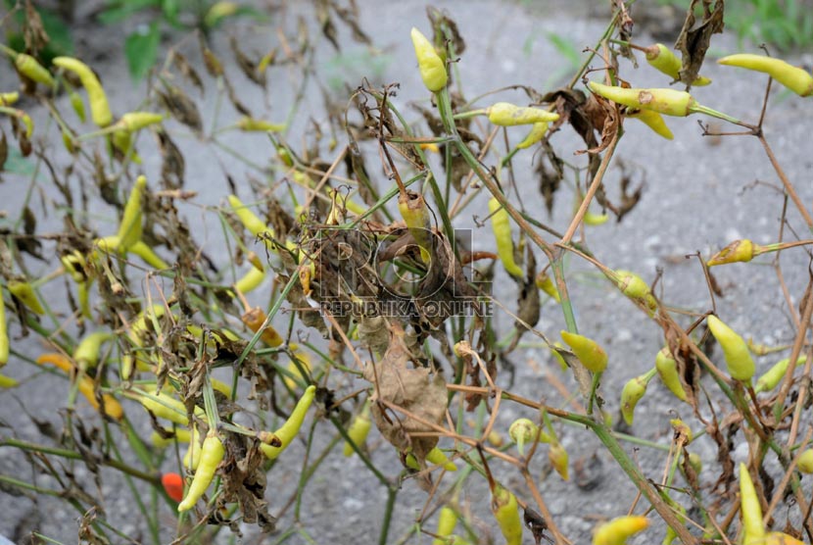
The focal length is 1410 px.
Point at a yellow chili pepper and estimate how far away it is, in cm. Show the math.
Location: (648, 99)
Opposite edges: (588, 86), (694, 106)
Size in pixels = √((694 - 588)² + (106 - 86)²) = 108 px
Real size ≈ 3.5 cm
Depth = focal length · real size / size in pixels = 1410 · 3.5 / 108 = 45.7 cm
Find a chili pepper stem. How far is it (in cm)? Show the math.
Location: (716, 115)
Opposite edges: (690, 106), (752, 126)
Size in pixels = √((752 - 690)² + (126 - 106)²) = 65 px
Real size ≈ 2.1 cm
Depth = focal length · real size / size in pixels = 1410 · 2.1 / 65 = 45.6 cm
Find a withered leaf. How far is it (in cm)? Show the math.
Location: (406, 397)
Opposite edges: (391, 325), (421, 465)
Size in pixels = √((421 - 391)² + (465 - 325)²) = 143 px
Real size ≈ 4.3 cm
Depth = focal length · real size / size in pixels = 1410 · 4.3 / 143 = 42.4 cm
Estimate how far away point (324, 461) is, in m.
0.669
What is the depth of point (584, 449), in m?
0.639
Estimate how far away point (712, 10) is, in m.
0.461
